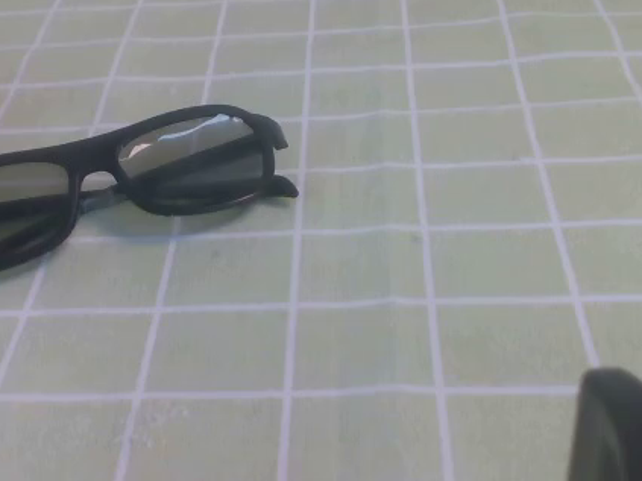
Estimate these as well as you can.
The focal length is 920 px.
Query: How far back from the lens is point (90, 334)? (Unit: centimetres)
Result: I'd say 31.4cm.
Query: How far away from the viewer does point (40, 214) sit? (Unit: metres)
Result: Roughly 0.357m.
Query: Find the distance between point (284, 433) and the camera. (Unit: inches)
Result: Maybe 10.9in.
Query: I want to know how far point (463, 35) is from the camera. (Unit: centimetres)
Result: It's 45.9cm away.
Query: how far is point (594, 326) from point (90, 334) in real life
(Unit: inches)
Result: Roughly 6.7in in a straight line.
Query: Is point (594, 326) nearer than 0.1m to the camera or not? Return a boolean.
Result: false
